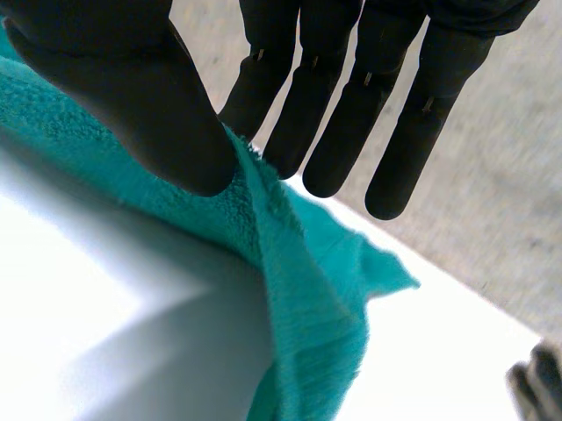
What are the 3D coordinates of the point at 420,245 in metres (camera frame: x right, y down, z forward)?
(0.222, 0.059, 0.537)

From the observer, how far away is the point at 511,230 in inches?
18.60

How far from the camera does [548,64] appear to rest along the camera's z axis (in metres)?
0.419

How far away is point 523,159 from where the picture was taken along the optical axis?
1.478 feet

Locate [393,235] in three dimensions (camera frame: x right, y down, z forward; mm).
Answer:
(186, 45, 555)

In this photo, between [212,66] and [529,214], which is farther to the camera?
[212,66]

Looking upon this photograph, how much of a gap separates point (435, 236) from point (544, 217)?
0.136 meters

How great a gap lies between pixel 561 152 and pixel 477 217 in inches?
4.94

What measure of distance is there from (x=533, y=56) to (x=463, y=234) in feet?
0.802

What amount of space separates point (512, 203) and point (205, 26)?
0.634 metres

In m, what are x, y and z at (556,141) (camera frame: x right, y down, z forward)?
(0.350, -0.083, 0.431)

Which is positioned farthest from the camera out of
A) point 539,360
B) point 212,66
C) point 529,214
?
point 212,66

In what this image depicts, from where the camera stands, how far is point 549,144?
0.435m

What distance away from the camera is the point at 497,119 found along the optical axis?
1.500 feet

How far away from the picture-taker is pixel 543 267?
46.3cm

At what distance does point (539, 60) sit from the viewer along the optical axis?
422 millimetres

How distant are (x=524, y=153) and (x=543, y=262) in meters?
0.150

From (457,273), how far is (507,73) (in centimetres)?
28.4

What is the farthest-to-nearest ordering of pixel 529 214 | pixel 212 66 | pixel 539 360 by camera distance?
pixel 212 66 > pixel 529 214 > pixel 539 360

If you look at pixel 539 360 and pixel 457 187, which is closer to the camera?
pixel 539 360

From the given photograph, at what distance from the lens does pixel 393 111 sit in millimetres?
531

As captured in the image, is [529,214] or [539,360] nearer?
[539,360]

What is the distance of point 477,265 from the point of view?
50.3 cm
